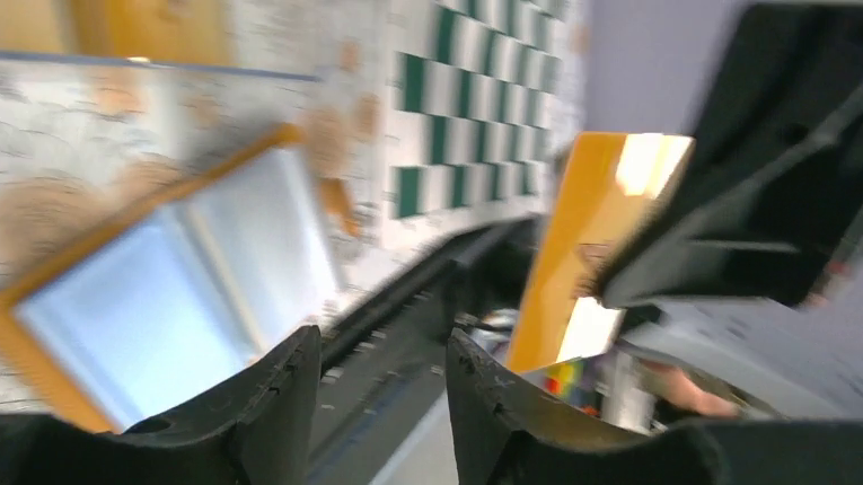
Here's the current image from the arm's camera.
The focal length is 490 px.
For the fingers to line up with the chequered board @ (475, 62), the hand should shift 7 cm to the right.
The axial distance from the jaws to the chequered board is 31 cm.
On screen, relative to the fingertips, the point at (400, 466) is lower.
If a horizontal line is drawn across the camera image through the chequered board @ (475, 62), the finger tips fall below it.
